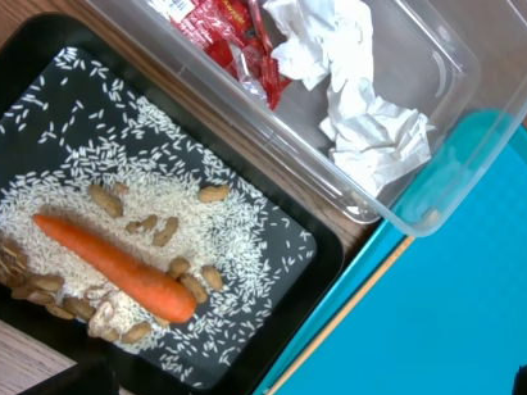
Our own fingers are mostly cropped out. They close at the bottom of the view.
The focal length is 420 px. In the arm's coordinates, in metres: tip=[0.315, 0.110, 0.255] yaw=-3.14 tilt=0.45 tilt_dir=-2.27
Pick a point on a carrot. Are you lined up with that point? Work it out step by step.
Carrot: at (155, 290)
Where the gripper would land: (220, 236)
Gap right in the picture ≈ -0.049 m
Gap up in the picture ≈ -0.036 m
Picture right, in the arm's axes = (cos(yaw), sin(yaw)) = (cos(-3.14), sin(-3.14)) = (-1.000, -0.002)
Picture up, in the arm's axes = (-sin(yaw), cos(yaw)) = (0.002, -1.000)
Move = gap right · picture right + gap up · picture up = -0.049 · (-1.000, -0.002) + (-0.036) · (0.002, -1.000) = (0.049, 0.036) m
Goal = tip + move = (0.315, 0.110) + (0.049, 0.036) = (0.364, 0.146) m
Distance to move = √(0.049² + 0.036²) = 0.061 m
Lined up (within 0.02 m)? 0.061 ≥ 0.02, so no
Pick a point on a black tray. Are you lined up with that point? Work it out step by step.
Black tray: at (50, 32)
Where the gripper would land: (220, 236)
Gap right in the picture ≈ -0.113 m
Gap up in the picture ≈ 0.144 m
Picture right, in the arm's axes = (cos(yaw), sin(yaw)) = (cos(-3.14), sin(-3.14)) = (-1.000, -0.002)
Picture up, in the arm's axes = (-sin(yaw), cos(yaw)) = (0.002, -1.000)
Move = gap right · picture right + gap up · picture up = -0.113 · (-1.000, -0.002) + 0.144 · (0.002, -1.000) = (0.113, -0.144) m
Goal = tip + move = (0.315, 0.110) + (0.113, -0.144) = (0.428, -0.034) m
Distance to move = √(0.113² + (-0.144)²) = 0.183 m
Lined up (within 0.02 m)? 0.183 ≥ 0.02, so no
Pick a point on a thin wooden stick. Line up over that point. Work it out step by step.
Thin wooden stick: at (341, 316)
Where the gripper would land: (220, 236)
Gap right in the picture ≈ 0.107 m
Gap up in the picture ≈ -0.076 m
Picture right, in the arm's axes = (cos(yaw), sin(yaw)) = (cos(-3.14), sin(-3.14)) = (-1.000, -0.002)
Picture up, in the arm's axes = (-sin(yaw), cos(yaw)) = (0.002, -1.000)
Move = gap right · picture right + gap up · picture up = 0.107 · (-1.000, -0.002) + (-0.076) · (0.002, -1.000) = (-0.107, 0.076) m
Goal = tip + move = (0.315, 0.110) + (-0.107, 0.076) = (0.208, 0.186) m
Distance to move = √((-0.107)² + 0.076²) = 0.131 m
Lined up already (within 0.02 m)? 0.131 ≥ 0.02, so no
